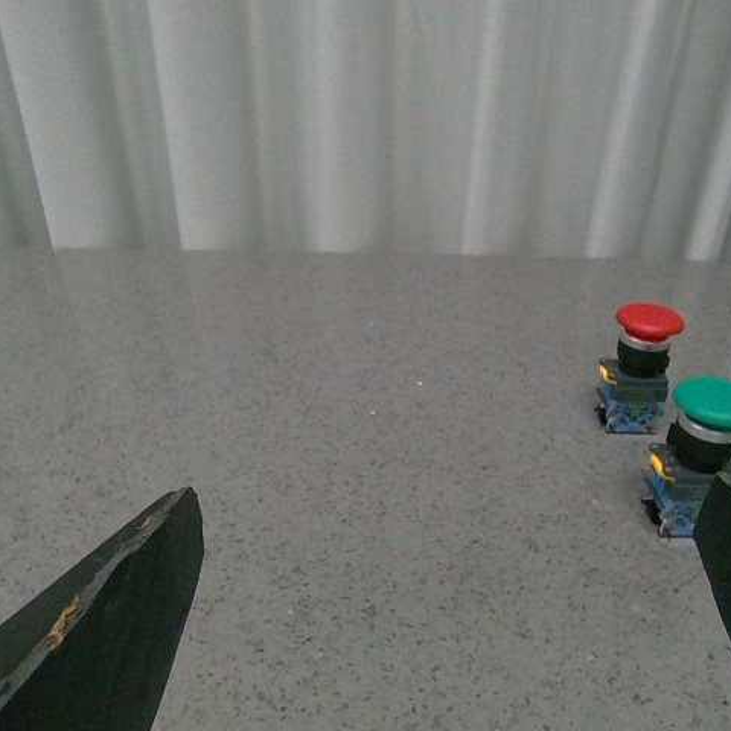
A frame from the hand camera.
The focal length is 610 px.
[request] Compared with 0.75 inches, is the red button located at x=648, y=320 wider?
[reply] Yes.
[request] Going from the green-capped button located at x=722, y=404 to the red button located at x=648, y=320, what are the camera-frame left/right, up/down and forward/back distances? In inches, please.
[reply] 0.1 inches to the left / 1.8 inches up / 3.0 inches forward.
